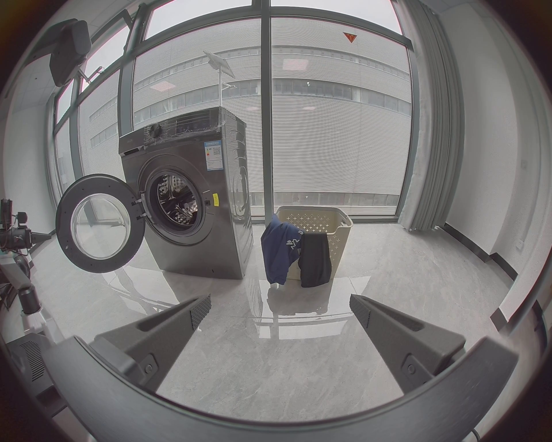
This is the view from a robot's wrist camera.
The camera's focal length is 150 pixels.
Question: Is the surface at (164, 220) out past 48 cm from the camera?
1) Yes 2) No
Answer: 1)

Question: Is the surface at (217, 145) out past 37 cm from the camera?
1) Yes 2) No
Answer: 1)

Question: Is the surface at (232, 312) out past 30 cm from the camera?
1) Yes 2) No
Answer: 1)

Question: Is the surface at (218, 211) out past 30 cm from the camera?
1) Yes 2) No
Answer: 1)

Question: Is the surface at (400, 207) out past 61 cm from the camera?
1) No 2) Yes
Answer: 2)

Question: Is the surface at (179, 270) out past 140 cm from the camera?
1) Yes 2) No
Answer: 2)

